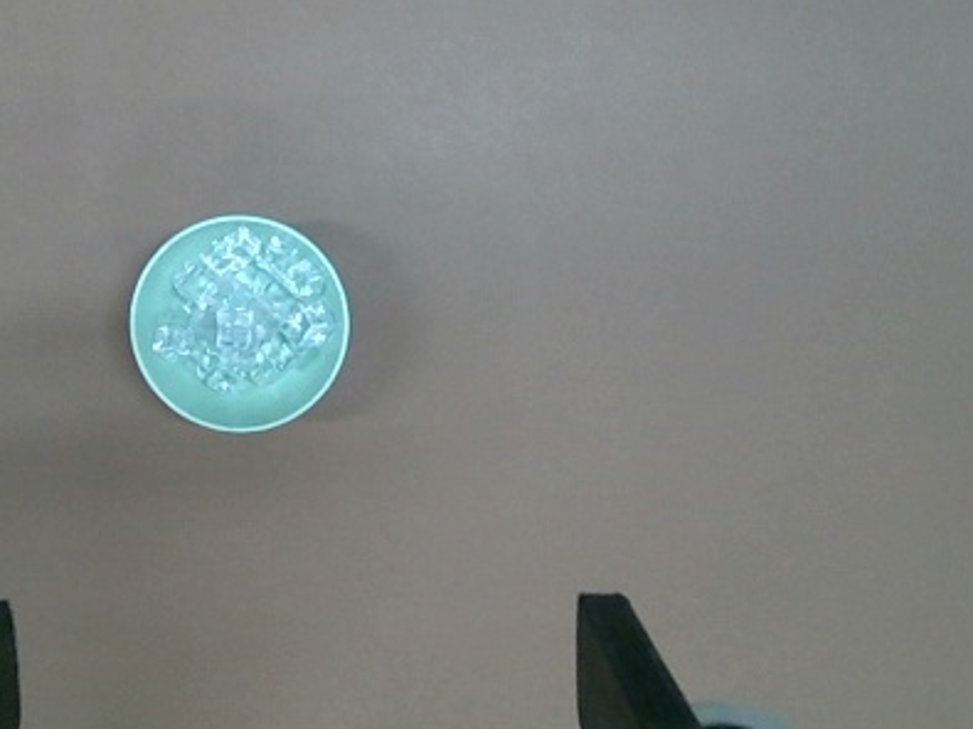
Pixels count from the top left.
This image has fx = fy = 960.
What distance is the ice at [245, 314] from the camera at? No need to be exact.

61 cm

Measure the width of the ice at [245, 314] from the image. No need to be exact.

10 cm

